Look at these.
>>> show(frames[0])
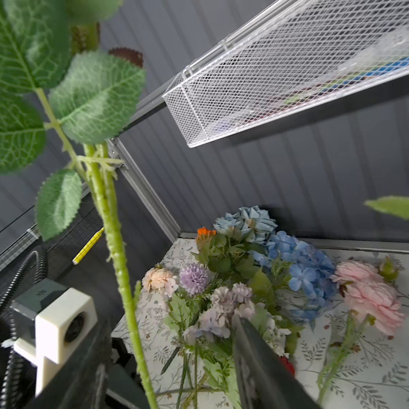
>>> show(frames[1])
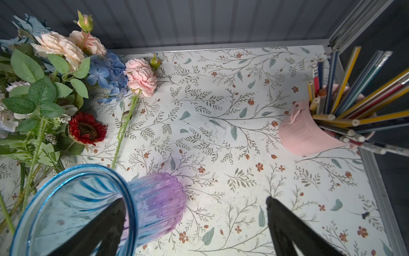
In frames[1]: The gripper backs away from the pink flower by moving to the right.
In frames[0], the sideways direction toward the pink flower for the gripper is right.
